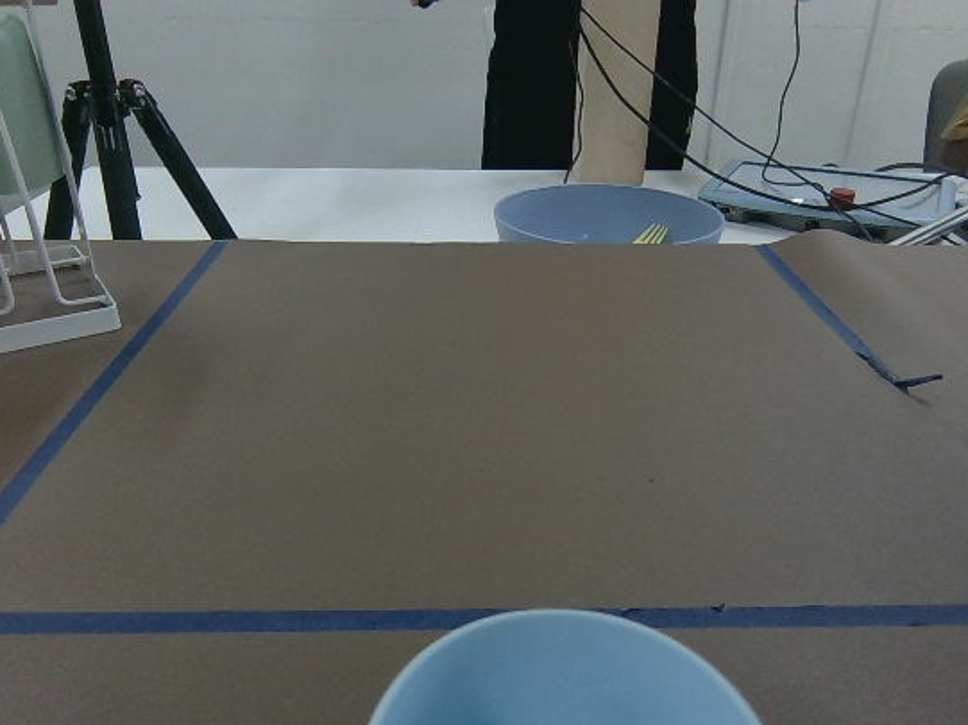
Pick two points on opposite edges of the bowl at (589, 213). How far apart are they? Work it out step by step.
True size ≈ 19.7 cm
Edges: (494, 213), (718, 213)
Apparent size = 718 - 494 = 224 px
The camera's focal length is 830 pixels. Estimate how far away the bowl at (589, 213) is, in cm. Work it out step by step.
Depth = focal length * true size / apparent size = 830 * 19.7 / 224 = 73.0 cm
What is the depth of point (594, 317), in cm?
49.8
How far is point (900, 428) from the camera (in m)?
0.39
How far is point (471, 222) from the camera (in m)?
1.01
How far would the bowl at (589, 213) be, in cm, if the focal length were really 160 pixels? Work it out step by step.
Depth = focal length * true size / apparent size = 160 * 19.7 / 224 = 14.1 cm
